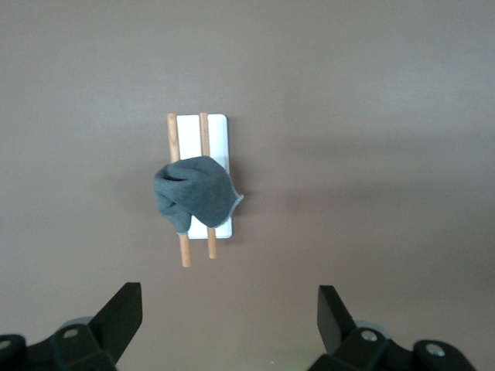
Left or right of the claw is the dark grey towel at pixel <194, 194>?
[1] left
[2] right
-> [1] left
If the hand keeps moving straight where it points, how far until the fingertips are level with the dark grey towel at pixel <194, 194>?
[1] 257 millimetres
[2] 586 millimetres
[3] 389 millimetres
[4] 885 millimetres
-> [1] 257 millimetres
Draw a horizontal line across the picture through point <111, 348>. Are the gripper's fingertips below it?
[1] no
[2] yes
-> [1] no
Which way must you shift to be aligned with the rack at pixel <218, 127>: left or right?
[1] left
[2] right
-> [1] left
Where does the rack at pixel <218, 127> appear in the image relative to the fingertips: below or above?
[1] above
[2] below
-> [1] above
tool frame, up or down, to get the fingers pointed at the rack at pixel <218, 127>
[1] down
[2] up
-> [2] up
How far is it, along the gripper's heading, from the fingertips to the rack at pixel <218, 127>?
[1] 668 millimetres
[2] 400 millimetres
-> [2] 400 millimetres
